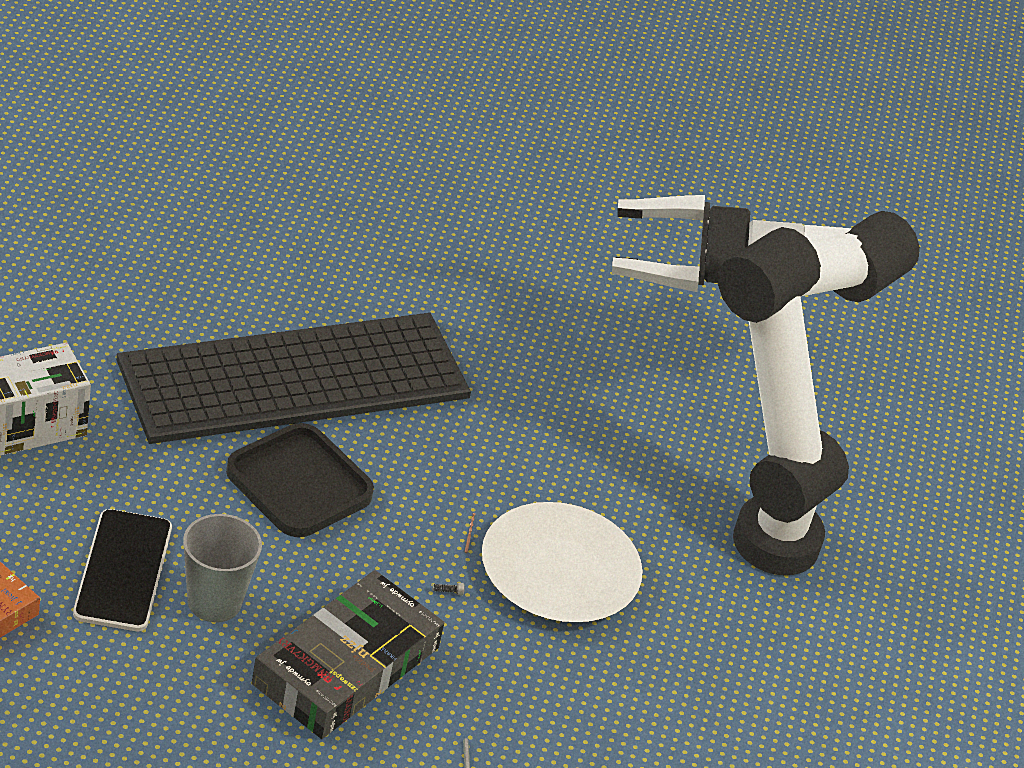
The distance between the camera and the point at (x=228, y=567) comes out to 2.55 meters.
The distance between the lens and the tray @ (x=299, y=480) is 2.68 meters.
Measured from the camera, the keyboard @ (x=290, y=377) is 2.77 meters away.
